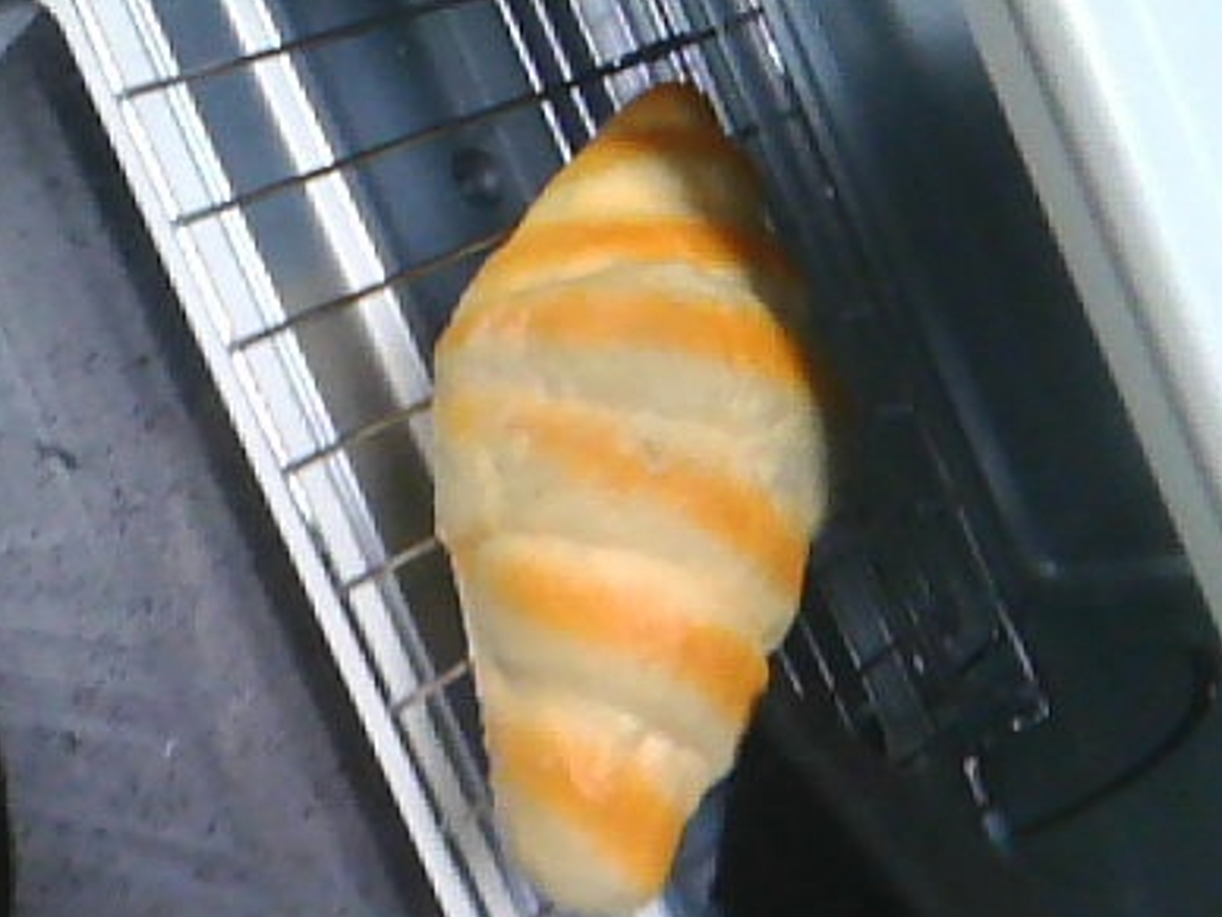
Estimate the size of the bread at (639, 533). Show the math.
True size ≈ 12.3 cm
Endpoints: (579, 154), (685, 820)
Size in pixels = √((685 − 579)² + (820 − 154)²) = 674 px
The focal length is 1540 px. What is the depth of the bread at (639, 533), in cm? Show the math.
Depth = focal length × true size / size in pixels = 1540 × 12.3 / 674 = 28.1 cm
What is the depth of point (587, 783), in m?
0.256
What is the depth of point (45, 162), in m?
0.329
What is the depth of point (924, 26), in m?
0.383
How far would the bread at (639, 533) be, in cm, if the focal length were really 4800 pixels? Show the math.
Depth = focal length × true size / size in pixels = 4800 × 12.3 / 674 = 87.6 cm
